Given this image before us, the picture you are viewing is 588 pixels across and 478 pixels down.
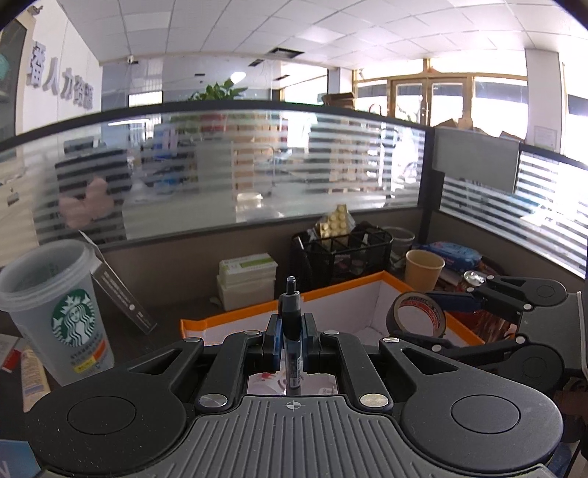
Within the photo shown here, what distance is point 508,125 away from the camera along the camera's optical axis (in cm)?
254.8

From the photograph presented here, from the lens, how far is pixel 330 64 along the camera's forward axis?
4.490 metres

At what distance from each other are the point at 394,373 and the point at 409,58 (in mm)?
5137

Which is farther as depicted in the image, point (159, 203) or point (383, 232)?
point (383, 232)

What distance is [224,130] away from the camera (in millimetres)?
399

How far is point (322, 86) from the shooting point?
4913 mm

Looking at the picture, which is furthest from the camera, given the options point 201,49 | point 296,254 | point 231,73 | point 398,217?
point 231,73

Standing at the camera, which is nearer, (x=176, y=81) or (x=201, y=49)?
(x=201, y=49)

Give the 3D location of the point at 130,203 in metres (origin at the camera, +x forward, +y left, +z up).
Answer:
(0.375, 0.261, 0.079)

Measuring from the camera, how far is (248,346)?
95mm

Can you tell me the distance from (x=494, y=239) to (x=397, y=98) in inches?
182.10

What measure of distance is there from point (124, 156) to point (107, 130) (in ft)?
0.174

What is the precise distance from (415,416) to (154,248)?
448 mm

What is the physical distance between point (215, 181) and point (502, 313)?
42.9 centimetres

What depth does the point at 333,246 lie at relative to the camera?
0.518 m

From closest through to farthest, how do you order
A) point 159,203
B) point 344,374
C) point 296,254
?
point 344,374 < point 159,203 < point 296,254

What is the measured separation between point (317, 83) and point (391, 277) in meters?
5.760

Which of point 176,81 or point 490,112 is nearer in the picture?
point 490,112

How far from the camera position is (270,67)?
4.521m

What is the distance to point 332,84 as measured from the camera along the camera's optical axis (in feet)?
15.806

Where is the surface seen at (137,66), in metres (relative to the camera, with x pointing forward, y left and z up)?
(3.196, 2.622, 3.112)

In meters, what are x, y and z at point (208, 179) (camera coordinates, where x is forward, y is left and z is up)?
(0.421, 0.141, 0.121)

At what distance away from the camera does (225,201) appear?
0.448 m
